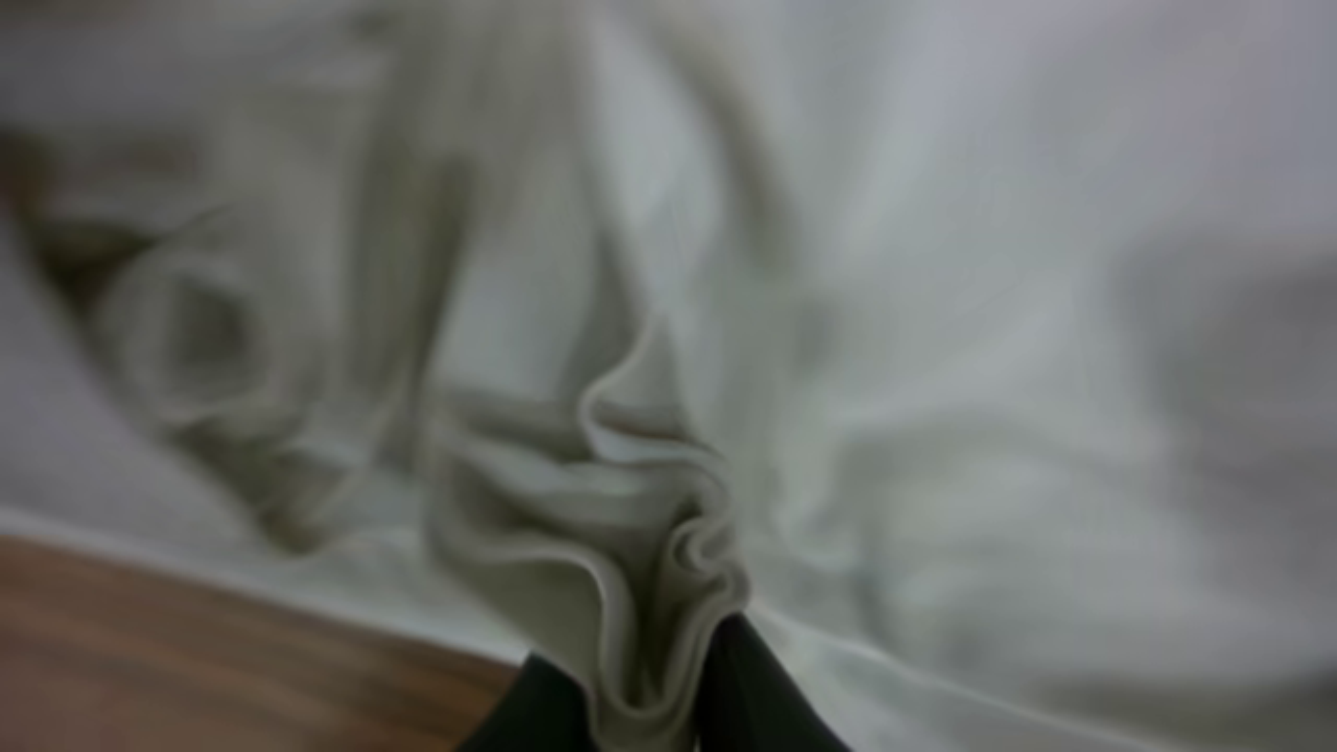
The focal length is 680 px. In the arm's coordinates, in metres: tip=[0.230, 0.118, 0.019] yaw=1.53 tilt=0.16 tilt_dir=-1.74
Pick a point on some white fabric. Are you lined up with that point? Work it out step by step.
White fabric: pixel (888, 278)
Going straight down, the gripper lands at: (681, 534)
Error right in the picture ≈ 0.029 m
Error up in the picture ≈ 0.043 m
Picture right, in the arm's axes = (cos(yaw), sin(yaw)) = (cos(1.53), sin(1.53)) = (0.041, 0.999)
Picture up, in the arm's axes = (-sin(yaw), cos(yaw)) = (-0.999, 0.041)
Move = error right × picture right + error up × picture up = 0.029 × (0.041, 0.999) + 0.043 × (-0.999, 0.041) = (-0.042, 0.031) m
Goal = tip + move = (0.230, 0.118) + (-0.042, 0.031) = (0.188, 0.149) m
Distance to move = √((-0.042)² + 0.031²) = 0.052 m
Lined up (within 0.02 m)? 0.052 ≥ 0.02, so no
